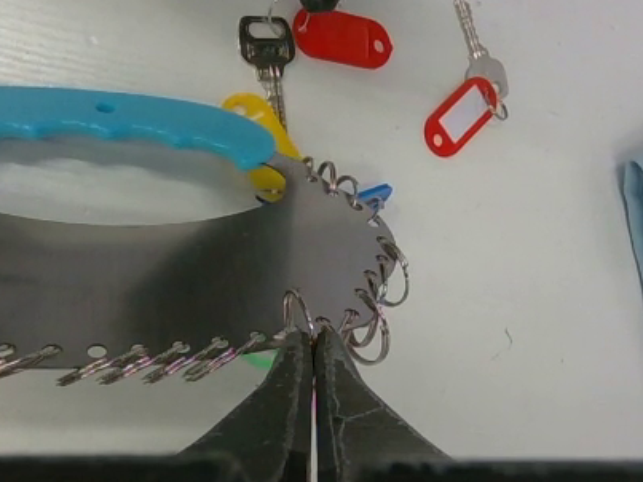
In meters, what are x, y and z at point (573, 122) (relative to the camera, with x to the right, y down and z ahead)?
(0.137, -0.064, 0.340)

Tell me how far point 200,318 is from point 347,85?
146mm

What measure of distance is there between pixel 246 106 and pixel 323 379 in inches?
6.32

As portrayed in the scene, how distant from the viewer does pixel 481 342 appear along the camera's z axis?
30.3 cm

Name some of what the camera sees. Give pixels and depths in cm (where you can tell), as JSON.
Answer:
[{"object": "light-blue handle", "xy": [85, 128], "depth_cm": 20.1}, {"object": "keyring", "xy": [342, 39]}]

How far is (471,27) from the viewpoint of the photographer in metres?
0.31

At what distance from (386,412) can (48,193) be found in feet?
0.55

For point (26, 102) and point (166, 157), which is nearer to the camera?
point (26, 102)

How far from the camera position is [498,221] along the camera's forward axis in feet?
1.02

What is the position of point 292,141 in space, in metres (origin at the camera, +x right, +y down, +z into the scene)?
(-0.012, -0.041, 0.261)

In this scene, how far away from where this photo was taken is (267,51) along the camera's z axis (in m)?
0.26

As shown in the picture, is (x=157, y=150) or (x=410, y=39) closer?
(x=157, y=150)

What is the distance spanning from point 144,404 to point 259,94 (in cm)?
12.9

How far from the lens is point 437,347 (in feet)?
0.95

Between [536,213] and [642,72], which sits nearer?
[536,213]

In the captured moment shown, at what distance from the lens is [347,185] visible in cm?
27.1

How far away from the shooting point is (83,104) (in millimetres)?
206

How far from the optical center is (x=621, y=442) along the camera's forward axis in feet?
1.14
